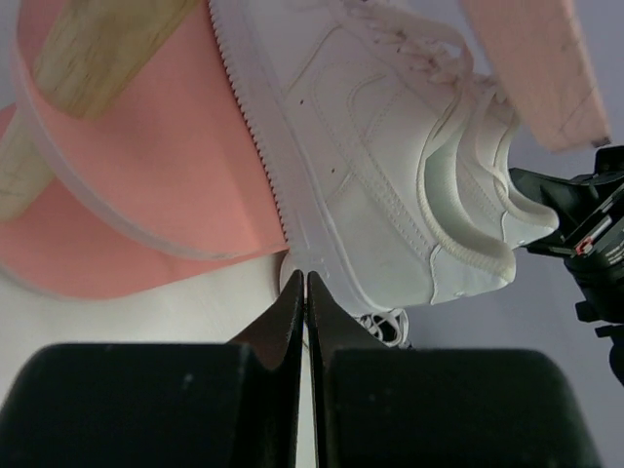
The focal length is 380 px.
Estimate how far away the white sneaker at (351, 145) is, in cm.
21.7
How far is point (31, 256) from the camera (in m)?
0.278
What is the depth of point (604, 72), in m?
0.478
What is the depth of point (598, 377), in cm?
62.5
